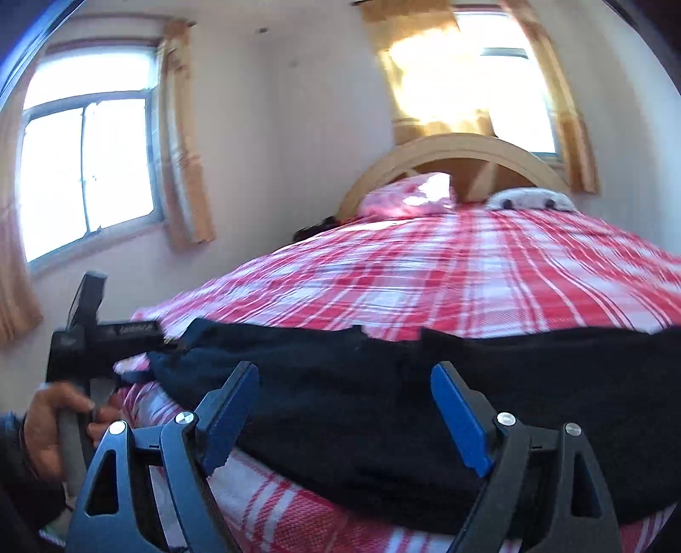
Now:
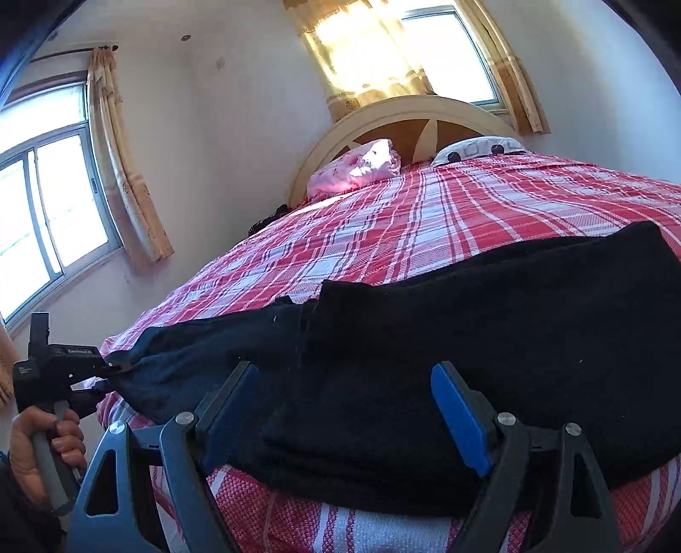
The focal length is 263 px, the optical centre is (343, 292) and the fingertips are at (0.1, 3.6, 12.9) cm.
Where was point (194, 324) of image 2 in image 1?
[254, 329]
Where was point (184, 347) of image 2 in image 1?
[241, 351]
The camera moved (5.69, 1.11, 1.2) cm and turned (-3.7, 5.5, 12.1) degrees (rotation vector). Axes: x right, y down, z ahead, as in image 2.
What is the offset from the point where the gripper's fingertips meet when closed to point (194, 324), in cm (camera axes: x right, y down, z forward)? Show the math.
Same point in image 1: (254, 329)
Lens distortion: too large to triangulate
Depth: about 29.1 cm
Right of the camera: about -18.7 cm
Down from the camera: about 4.1 cm
Offset = (right, down, depth) - fingertips = (-18.7, 4.1, 29.1) - (0.1, 3.6, 12.9) = (-18.8, 0.5, 16.2) cm
Between the fingers? no
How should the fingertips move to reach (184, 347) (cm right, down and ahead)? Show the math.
Same point in image 1: (241, 351)
Lens distortion: too large to triangulate
Depth: about 25.2 cm
Right of the camera: about -17.9 cm
Down from the camera: about 6.2 cm
Offset = (right, down, depth) - fingertips = (-17.9, 6.2, 25.2) - (0.1, 3.6, 12.9) = (-18.0, 2.6, 12.3) cm
Between the fingers? no
